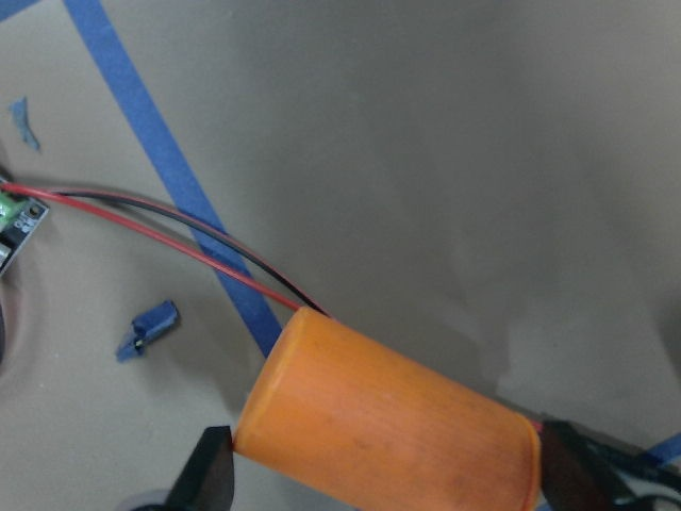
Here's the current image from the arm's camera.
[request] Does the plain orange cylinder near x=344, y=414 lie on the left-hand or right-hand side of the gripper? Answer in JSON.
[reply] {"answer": "left"}
